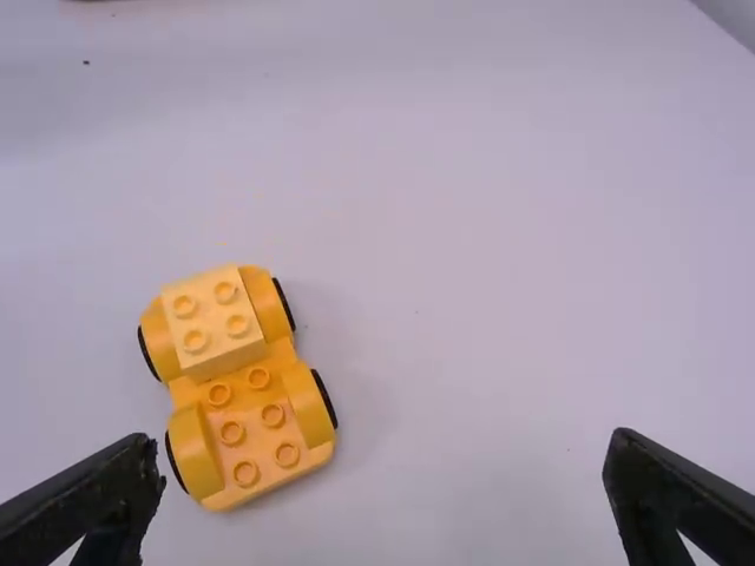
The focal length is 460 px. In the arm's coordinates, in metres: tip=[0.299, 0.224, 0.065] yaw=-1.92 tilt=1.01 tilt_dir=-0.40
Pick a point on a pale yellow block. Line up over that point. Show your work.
Pale yellow block: at (214, 322)
Spot straight below the gripper: (364, 513)
Gap right in the picture ~ -0.060 m
Gap up in the picture ~ 0.061 m
Picture right, in the arm's axes = (cos(yaw), sin(yaw)) = (cos(-1.92), sin(-1.92)) = (-0.342, -0.940)
Picture up, in the arm's axes = (-sin(yaw), cos(yaw)) = (0.940, -0.342)
Move = gap right * picture right + gap up * picture up = -0.060 * (-0.342, -0.940) + 0.061 * (0.940, -0.342) = (0.078, 0.036) m
Goal = tip + move = (0.299, 0.224) + (0.078, 0.036) = (0.377, 0.260) m
Length of the move = sqrt(0.078**2 + 0.036**2) = 0.086 m
Lined up to begin with (within 0.02 m)? 0.086 >= 0.02, so no
